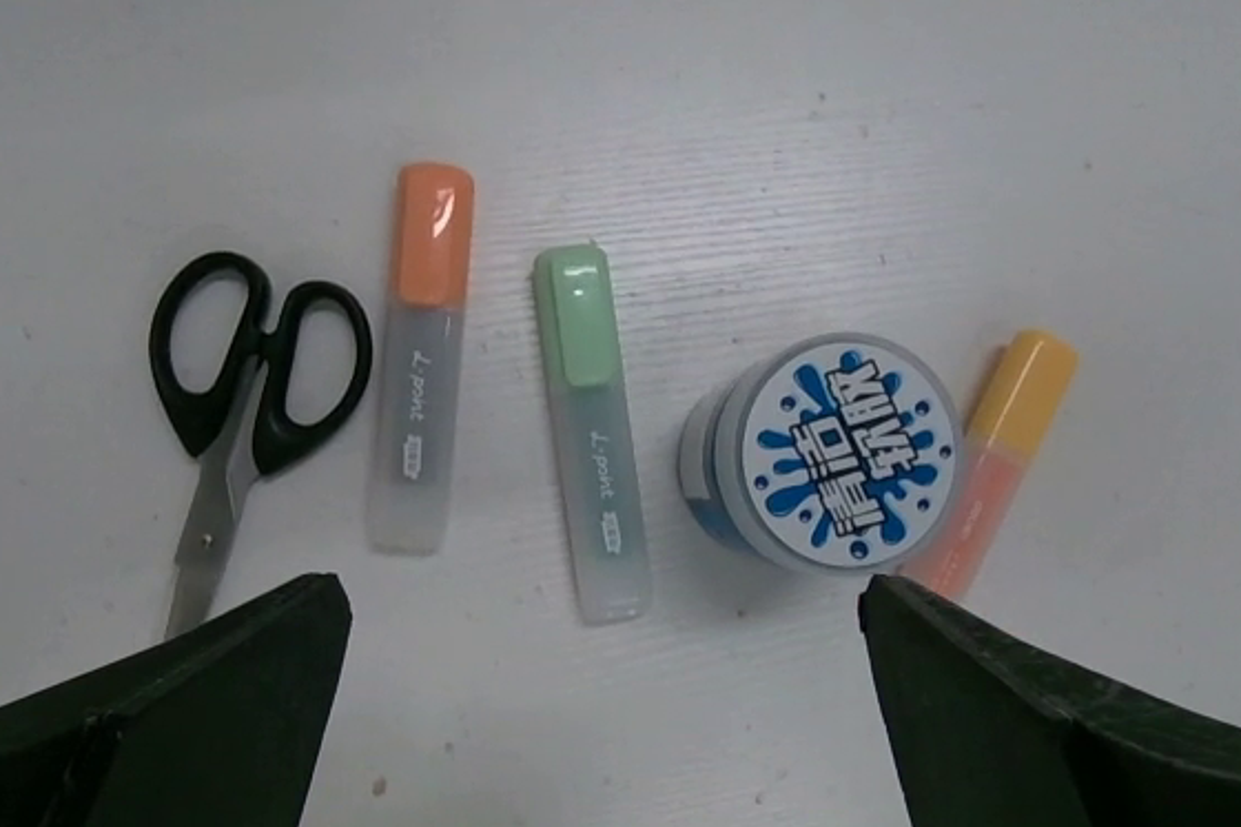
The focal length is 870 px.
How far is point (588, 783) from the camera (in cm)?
28.0
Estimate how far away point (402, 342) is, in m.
0.262
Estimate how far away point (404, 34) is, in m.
0.271
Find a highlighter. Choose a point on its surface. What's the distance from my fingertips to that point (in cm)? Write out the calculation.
Where the fingertips would meet: pixel (603, 593), depth: about 14.9 cm
Highlighter: pixel (406, 506), depth: about 26.9 cm
Forward = object depth - fingertip depth = 26.9 - 14.9 = 12.0 cm
Right of the fingertips: about -6.6 cm
Down from the fingertips: about -1.4 cm
Total distance = sqrt(forward^2 + right^2 + down^2) = sqrt(12.0^2 + (-6.6)^2 + (-1.4)^2) = 13.8 cm
